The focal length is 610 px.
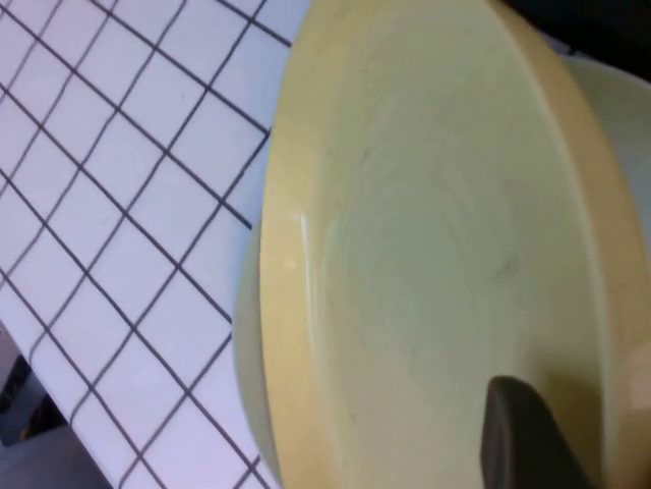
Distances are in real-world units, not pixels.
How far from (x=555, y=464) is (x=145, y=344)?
10.59 inches

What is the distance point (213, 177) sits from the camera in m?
0.311

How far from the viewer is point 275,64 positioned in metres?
0.302

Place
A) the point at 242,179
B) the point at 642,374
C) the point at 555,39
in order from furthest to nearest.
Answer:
the point at 242,179, the point at 555,39, the point at 642,374

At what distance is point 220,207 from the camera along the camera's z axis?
1.015 feet

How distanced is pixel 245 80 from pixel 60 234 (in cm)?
14.6

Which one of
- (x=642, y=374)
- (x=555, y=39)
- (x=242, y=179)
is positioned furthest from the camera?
(x=242, y=179)

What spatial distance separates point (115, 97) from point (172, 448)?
0.196m

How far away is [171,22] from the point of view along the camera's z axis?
0.340 metres

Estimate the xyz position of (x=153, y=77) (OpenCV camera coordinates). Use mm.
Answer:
(-91, -96, 341)

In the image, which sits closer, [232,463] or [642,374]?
[642,374]

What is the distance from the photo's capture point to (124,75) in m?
0.352

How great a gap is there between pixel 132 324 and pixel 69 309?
0.048 m

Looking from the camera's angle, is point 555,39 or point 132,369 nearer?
point 555,39

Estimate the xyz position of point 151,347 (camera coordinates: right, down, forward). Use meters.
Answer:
(-0.086, 0.050, 0.320)

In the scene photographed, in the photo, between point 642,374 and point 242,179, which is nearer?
point 642,374

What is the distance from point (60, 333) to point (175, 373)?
0.086 meters

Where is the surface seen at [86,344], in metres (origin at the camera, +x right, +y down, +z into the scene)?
(-0.126, 0.051, 0.340)

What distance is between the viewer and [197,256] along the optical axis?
0.310 m

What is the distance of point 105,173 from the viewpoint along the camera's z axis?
1.145 feet

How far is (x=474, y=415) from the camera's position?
17.3cm

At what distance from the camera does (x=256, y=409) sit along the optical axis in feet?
0.913

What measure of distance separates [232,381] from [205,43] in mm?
176
